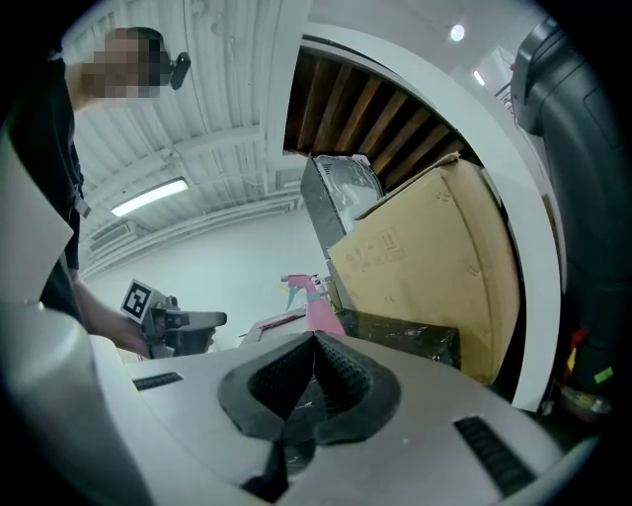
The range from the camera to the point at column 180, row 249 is 2.32 m.
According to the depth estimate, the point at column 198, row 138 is 1.18 m from the camera.
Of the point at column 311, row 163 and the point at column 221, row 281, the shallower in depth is the point at column 311, row 163.
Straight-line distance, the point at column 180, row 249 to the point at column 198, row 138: 2.11 m.
